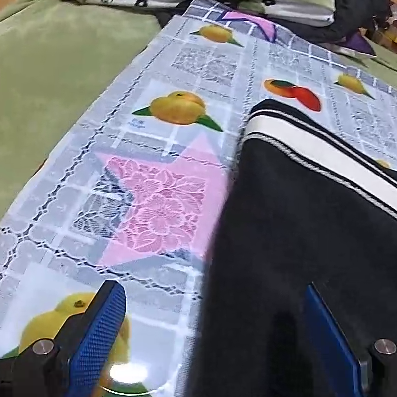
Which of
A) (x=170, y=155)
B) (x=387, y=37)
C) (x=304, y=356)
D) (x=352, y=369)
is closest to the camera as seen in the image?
(x=352, y=369)

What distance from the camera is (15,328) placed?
12.6cm

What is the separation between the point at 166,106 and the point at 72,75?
129 mm

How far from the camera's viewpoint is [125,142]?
24.6 centimetres

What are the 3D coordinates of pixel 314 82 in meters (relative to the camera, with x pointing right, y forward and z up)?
(0.174, 0.413, 0.177)

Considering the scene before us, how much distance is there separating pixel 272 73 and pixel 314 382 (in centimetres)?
38.6

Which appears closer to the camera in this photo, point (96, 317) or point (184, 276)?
point (96, 317)

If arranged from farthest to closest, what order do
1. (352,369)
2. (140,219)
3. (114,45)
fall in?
(114,45)
(140,219)
(352,369)

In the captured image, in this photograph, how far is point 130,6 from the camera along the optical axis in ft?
1.73

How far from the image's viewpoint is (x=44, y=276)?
0.15 meters

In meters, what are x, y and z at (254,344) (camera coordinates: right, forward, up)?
(0.026, 0.132, -0.070)

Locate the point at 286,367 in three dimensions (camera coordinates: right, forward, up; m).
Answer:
(0.041, 0.124, -0.080)

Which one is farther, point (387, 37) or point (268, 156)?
point (387, 37)

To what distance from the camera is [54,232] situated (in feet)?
0.57

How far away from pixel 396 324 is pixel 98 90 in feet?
1.12

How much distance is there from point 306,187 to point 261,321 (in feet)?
0.36

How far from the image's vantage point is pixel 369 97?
1.452ft

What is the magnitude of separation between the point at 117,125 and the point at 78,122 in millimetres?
36

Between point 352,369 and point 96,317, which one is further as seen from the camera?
point 96,317

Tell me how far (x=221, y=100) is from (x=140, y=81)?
0.09 m

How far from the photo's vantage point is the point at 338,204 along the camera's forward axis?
0.686ft

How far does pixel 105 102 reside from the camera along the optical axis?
0.28 meters

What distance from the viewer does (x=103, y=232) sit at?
0.598 feet
